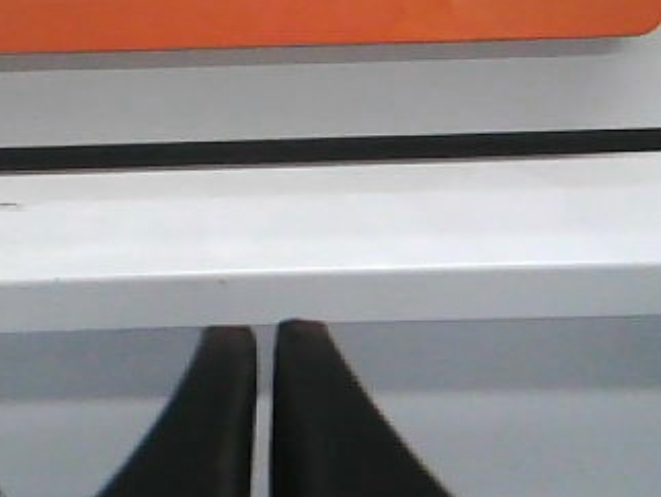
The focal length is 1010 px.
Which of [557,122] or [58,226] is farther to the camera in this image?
[557,122]

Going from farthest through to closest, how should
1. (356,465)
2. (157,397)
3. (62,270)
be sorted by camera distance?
(157,397) → (62,270) → (356,465)

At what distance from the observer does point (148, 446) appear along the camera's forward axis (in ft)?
0.295

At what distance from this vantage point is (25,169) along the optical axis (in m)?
0.374

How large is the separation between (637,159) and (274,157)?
132 millimetres

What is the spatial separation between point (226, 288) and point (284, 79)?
0.080 m

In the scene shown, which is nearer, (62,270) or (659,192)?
(62,270)

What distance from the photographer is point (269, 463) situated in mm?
111

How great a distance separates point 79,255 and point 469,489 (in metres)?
0.165

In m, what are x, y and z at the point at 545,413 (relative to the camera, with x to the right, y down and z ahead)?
(0.074, 0.057, 0.366)

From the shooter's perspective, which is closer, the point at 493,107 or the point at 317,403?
the point at 317,403

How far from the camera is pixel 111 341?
13.32 inches

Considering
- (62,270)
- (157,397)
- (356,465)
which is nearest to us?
(356,465)

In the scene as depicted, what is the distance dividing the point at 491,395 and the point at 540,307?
0.128 ft

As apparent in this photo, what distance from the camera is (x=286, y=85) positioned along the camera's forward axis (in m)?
0.355

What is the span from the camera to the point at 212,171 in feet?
1.185

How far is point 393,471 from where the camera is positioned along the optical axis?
8.7 centimetres

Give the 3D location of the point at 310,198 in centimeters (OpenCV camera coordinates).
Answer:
(-0.6, -1.7, 35.1)

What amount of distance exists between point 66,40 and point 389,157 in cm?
13.1

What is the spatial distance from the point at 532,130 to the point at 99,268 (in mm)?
166

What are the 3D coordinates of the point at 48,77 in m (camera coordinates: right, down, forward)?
(-0.098, -0.059, 0.343)

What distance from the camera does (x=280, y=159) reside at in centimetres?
38.4

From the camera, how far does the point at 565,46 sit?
14.07 inches
